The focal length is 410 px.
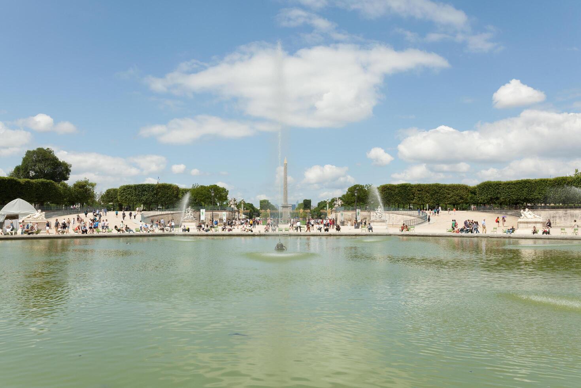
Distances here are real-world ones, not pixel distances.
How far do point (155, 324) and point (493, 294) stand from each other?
27.7 ft

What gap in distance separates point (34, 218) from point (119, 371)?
3513cm

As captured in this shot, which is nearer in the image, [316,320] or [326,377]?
[326,377]

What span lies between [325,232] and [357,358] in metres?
29.8

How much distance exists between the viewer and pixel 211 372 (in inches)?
230

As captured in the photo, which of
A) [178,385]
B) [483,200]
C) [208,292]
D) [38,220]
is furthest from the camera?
[483,200]

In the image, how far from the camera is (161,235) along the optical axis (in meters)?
33.8

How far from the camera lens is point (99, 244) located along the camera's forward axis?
25547mm

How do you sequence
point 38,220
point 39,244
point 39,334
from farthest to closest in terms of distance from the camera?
point 38,220 > point 39,244 > point 39,334

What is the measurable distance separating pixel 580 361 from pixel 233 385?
5248 mm

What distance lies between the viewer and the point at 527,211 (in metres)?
33.6

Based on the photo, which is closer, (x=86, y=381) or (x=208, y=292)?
(x=86, y=381)

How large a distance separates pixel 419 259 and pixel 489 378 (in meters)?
12.7

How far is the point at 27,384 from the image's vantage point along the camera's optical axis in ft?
18.3

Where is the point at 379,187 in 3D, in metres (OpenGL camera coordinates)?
(14.99, 1.10, -68.75)

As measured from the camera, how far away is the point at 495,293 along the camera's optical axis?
35.8 feet

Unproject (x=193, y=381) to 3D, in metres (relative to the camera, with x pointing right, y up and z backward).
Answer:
(-1.32, -2.56, -5.55)

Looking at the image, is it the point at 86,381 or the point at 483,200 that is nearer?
the point at 86,381

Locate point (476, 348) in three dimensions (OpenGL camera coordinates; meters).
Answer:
(3.09, -2.57, -6.77)

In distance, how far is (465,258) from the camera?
18.5 m

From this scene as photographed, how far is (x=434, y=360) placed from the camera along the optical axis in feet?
20.5

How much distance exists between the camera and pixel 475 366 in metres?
6.02

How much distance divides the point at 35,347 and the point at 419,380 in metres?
6.26
